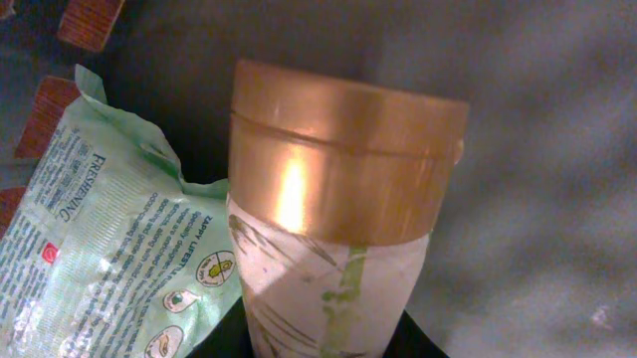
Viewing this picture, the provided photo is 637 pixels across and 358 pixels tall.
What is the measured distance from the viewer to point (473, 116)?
0.303ft

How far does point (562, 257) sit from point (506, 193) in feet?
0.08

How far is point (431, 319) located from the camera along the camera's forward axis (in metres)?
0.10

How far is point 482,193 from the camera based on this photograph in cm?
9.5

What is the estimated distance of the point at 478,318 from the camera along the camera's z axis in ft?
0.33

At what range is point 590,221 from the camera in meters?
0.09

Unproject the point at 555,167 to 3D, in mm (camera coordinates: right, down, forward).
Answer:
(67, -3, 90)

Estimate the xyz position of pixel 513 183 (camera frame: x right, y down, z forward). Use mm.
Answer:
(56, 1, 93)

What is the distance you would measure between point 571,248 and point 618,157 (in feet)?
0.09

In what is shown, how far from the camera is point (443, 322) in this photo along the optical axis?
0.338 feet

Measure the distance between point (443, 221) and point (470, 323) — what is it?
1.34 inches

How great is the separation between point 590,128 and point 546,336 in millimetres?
63

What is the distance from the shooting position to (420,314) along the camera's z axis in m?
0.11

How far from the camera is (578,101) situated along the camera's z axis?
86mm
